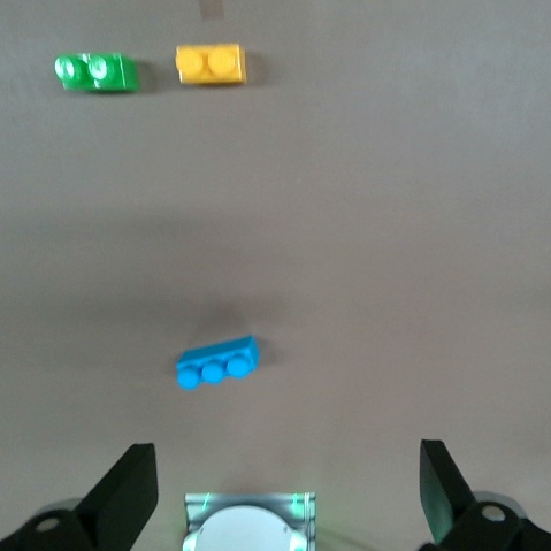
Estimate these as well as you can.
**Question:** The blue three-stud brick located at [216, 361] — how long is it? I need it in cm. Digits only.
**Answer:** 10.2

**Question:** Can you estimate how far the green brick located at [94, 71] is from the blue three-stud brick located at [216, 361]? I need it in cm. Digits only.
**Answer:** 33.4

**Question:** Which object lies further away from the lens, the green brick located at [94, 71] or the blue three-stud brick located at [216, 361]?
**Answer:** blue three-stud brick

